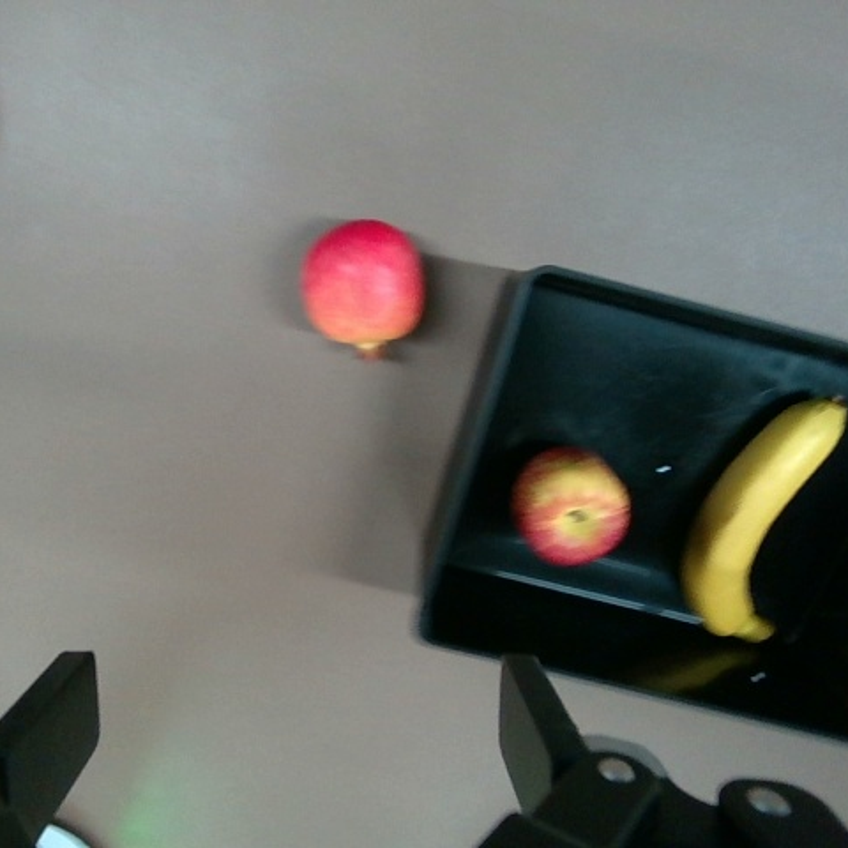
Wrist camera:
If we want the gripper farther from the banana seen at (x=769, y=472), do we nudge it right or left?
Left.
If the apple seen at (x=569, y=499) were picked up and set down at the banana seen at (x=769, y=472), which way would it have moved across the image: left or right?
Right.
Locate the pomegranate seen at (x=361, y=278) first; is the apple seen at (x=569, y=499) on its left or right side in the image?
Right.
On screen, relative to the apple seen at (x=569, y=499), is the pomegranate seen at (x=361, y=278) up or down?
Up.
If the pomegranate seen at (x=361, y=278) were slid to the banana seen at (x=769, y=472), which way would it move in the image, down or up?
Down.
